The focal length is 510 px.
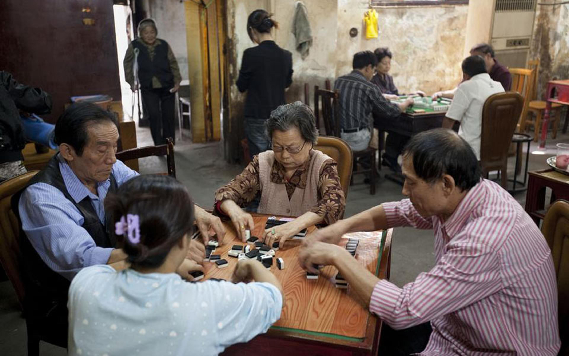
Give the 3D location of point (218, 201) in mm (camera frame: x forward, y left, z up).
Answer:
(2455, 316, -110)

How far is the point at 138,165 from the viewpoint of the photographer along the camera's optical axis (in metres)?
5.40

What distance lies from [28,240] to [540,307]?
181cm

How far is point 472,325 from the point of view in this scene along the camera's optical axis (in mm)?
1644

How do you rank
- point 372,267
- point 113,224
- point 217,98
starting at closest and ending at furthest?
1. point 113,224
2. point 372,267
3. point 217,98

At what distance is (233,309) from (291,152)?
51.0 inches

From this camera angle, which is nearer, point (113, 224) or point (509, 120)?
point (113, 224)

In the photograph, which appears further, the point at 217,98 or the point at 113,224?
the point at 217,98

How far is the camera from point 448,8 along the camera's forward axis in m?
6.92

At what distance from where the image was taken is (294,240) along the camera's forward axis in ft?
7.15

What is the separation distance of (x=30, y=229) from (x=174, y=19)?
665cm

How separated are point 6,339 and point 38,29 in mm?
3332

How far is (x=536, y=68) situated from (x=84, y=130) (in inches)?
264

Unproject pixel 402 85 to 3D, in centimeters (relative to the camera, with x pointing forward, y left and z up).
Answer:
(705, -163, 127)

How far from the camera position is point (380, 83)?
237 inches

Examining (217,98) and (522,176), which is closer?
(522,176)

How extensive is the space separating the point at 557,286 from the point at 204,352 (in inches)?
49.3

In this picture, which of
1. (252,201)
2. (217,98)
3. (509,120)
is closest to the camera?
(252,201)

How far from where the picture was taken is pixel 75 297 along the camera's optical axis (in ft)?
4.18

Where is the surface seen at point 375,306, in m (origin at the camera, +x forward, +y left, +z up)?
(1.60, -0.28, -0.40)

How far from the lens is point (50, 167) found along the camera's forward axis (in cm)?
202

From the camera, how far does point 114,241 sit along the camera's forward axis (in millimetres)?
2178

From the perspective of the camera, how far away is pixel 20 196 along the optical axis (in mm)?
1962
